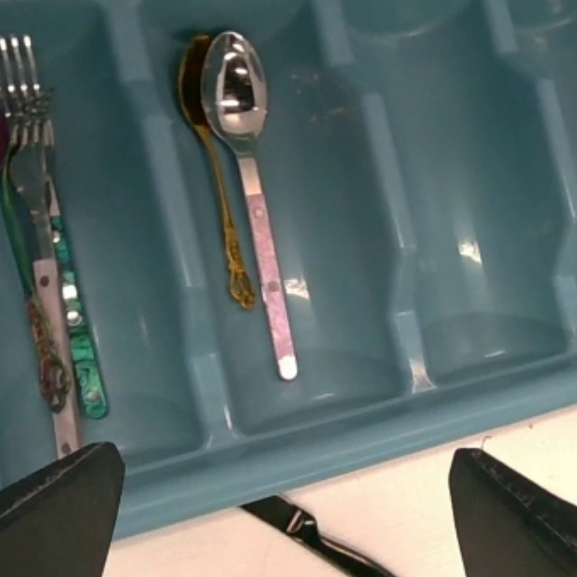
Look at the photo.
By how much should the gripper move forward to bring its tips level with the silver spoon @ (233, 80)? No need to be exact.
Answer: 30 cm
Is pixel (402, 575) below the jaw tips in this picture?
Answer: yes
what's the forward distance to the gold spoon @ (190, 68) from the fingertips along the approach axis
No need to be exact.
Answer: 30 cm
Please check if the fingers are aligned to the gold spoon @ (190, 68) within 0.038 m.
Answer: no
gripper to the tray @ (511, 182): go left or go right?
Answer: right
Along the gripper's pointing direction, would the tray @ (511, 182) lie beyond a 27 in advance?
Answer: no
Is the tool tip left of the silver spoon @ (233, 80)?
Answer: no
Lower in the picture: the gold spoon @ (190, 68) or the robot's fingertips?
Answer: the robot's fingertips
